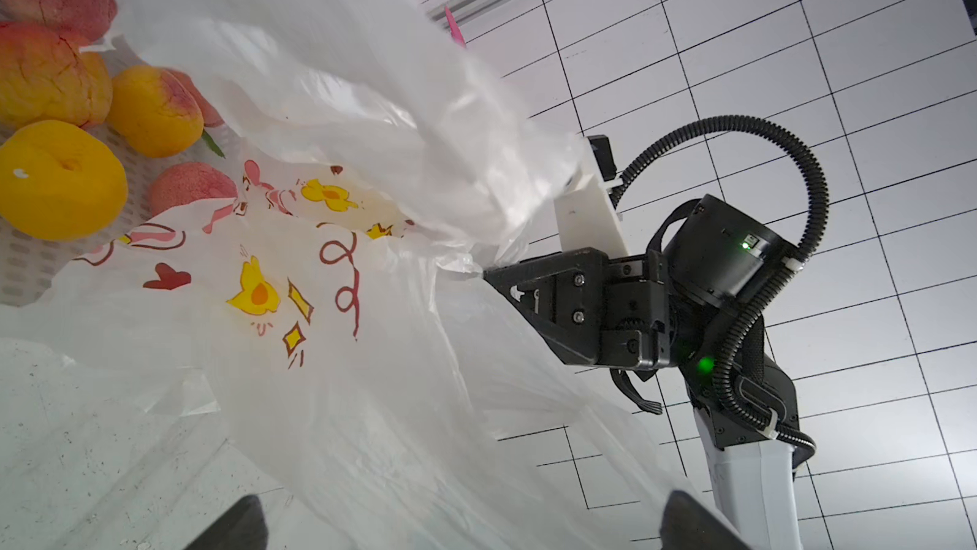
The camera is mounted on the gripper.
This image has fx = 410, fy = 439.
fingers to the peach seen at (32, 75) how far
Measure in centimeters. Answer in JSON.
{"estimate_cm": 36.3}
